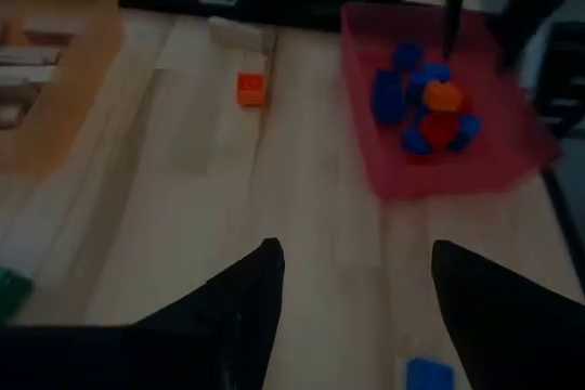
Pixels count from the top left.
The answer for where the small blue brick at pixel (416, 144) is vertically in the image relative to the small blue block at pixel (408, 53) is down.
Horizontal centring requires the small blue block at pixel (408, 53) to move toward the left.
